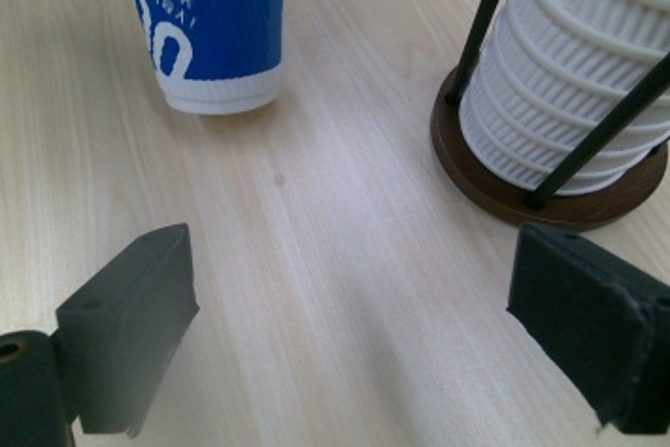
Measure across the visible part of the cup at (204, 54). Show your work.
True size ~ 5.6 cm
Endpoints: (151, 54), (280, 54)
Apparent size = 280 - 151 = 129 px
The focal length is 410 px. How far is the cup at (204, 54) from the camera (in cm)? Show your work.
Depth = focal length * true size / apparent size = 410 * 5.6 / 129 = 17.8 cm
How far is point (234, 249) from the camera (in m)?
0.189
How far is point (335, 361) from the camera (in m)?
0.168
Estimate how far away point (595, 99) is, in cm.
13.0
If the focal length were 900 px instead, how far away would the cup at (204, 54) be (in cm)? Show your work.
Depth = focal length * true size / apparent size = 900 * 5.6 / 129 = 39.1 cm
